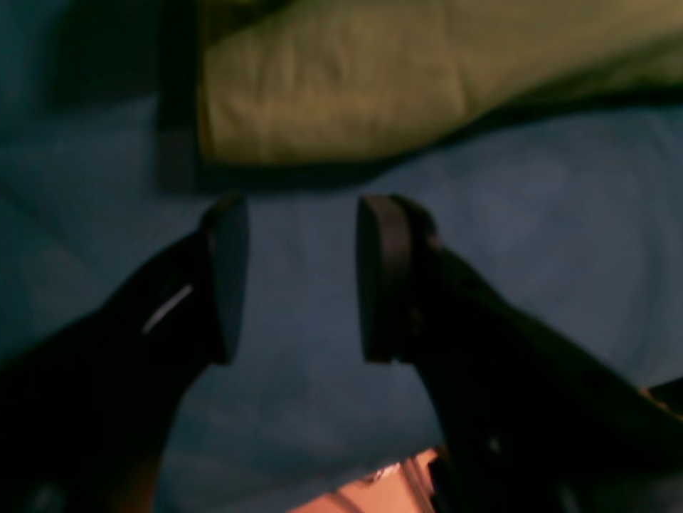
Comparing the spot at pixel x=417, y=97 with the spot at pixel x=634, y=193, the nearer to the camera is the spot at pixel x=417, y=97.
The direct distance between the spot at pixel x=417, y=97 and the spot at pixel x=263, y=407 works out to 15.2 centimetres.
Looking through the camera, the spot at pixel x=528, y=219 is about 19.3 centimetres away.
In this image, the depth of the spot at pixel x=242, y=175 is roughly 17.2 centimetres.
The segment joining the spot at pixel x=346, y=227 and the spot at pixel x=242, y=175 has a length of 5.2 centimetres.
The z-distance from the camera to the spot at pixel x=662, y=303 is 20.5 centimetres.
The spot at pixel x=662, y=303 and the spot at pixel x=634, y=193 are 5.8 centimetres apart.
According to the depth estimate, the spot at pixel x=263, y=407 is 17.9 centimetres from the camera.
